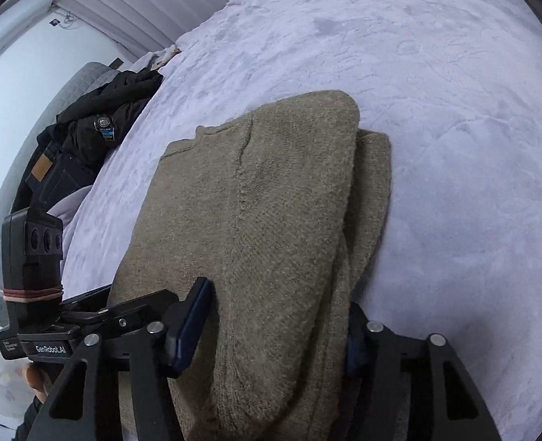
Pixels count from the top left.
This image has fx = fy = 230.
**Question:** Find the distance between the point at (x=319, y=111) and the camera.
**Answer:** 4.8 in.

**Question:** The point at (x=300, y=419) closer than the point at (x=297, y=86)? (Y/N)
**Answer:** Y.

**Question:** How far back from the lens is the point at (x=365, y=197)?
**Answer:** 4.2 in.

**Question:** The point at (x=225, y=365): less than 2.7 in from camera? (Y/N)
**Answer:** N.

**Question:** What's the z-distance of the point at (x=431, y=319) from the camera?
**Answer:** 2.8 in.

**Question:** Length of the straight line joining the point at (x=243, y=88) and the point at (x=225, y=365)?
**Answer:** 10.6 in.

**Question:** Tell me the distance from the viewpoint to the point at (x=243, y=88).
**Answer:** 9.4 in.

